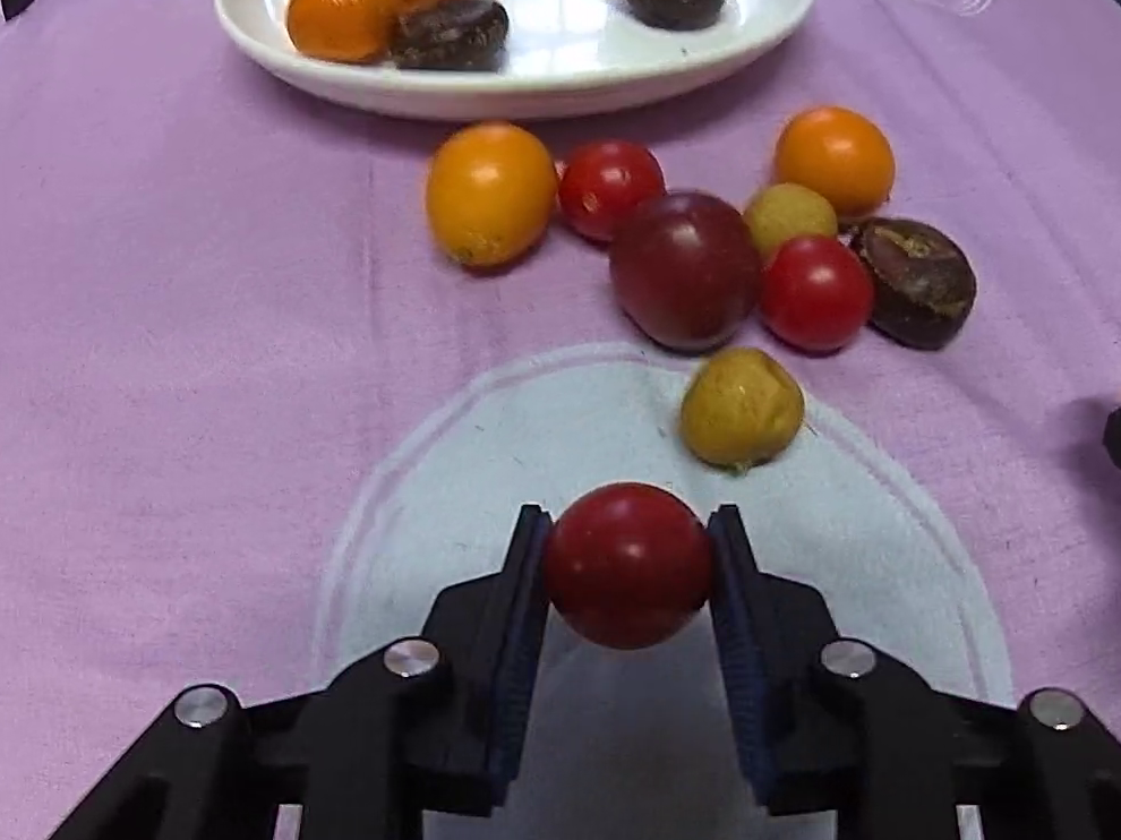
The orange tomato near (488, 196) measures 34 millimeters across.
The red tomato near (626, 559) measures 27 millimeters across.
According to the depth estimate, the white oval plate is 257 millimeters from the camera.
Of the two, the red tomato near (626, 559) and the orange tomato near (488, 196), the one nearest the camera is the red tomato.
